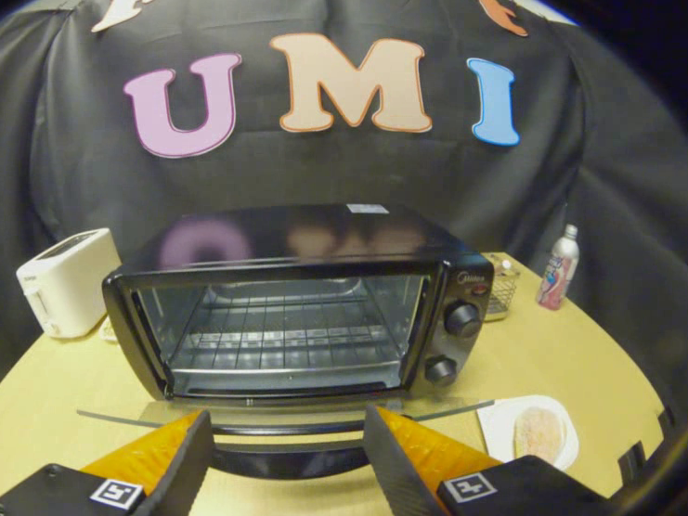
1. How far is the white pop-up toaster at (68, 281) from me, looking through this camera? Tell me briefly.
Roughly 329 millimeters.
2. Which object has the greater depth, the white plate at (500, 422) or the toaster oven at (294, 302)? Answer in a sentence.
That's the toaster oven.
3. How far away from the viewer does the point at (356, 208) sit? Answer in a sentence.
It's roughly 385 millimeters from the lens.
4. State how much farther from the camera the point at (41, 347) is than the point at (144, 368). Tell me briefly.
Roughly 78 millimeters farther from the camera.
